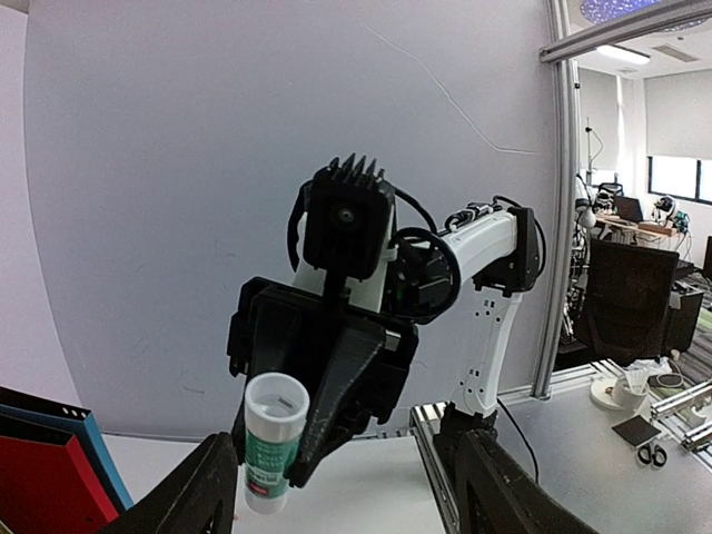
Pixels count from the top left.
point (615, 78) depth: 121.3 inches.
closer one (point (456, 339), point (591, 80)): Point (456, 339).
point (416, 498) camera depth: 21.3 inches.
